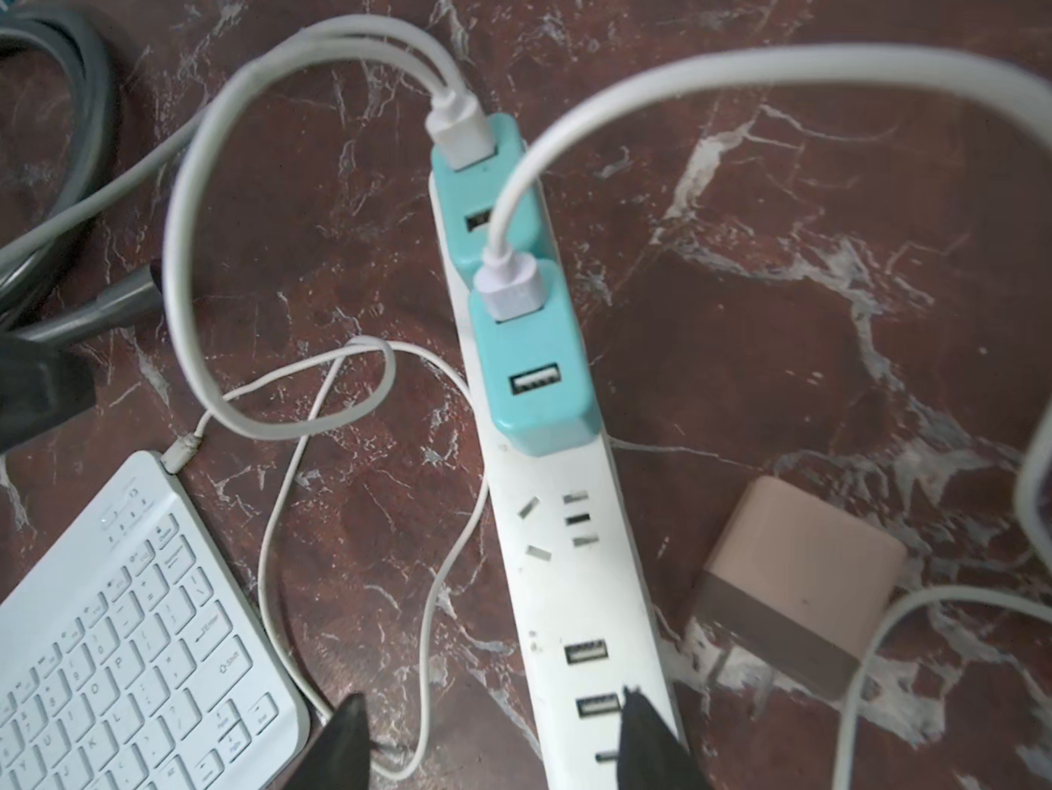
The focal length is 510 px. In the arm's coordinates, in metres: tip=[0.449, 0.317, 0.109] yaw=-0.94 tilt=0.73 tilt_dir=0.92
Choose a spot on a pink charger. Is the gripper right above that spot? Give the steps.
Pink charger: pixel (798, 587)
Spot straight below the gripper: (545, 656)
Error right in the picture ~ 0.071 m
Error up in the picture ~ 0.020 m
Picture right, in the arm's axes = (cos(yaw), sin(yaw)) = (cos(-0.94), sin(-0.94)) = (0.590, -0.808)
Picture up, in the arm's axes = (-sin(yaw), cos(yaw)) = (0.808, 0.590)
Move = error right * picture right + error up * picture up = 0.071 * (0.590, -0.808) + 0.020 * (0.808, 0.590) = (0.058, -0.046) m
Target = tip + move = (0.449, 0.317) + (0.058, -0.046) = (0.507, 0.271) m
Distance to move = sqrt(0.058**2 + (-0.046)**2) = 0.074 m
Lined up (within 0.02 m)? 0.074 >= 0.02, so no
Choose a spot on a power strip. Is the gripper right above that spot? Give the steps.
Power strip: pixel (571, 579)
Spot straight below the gripper: (545, 656)
Error right in the picture ~ 0.009 m
Error up in the picture ~ 0.021 m
Picture right, in the arm's axes = (cos(yaw), sin(yaw)) = (cos(-0.94), sin(-0.94)) = (0.590, -0.808)
Picture up, in the arm's axes = (-sin(yaw), cos(yaw)) = (0.808, 0.590)
Move = error right * picture right + error up * picture up = 0.009 * (0.590, -0.808) + 0.021 * (0.808, 0.590) = (0.022, 0.005) m
Target = tip + move = (0.449, 0.317) + (0.022, 0.005) = (0.471, 0.322) m
Distance to move = sqrt(0.022**2 + 0.005**2) = 0.023 m
Lined up (within 0.02 m)? 0.023 >= 0.02, so no
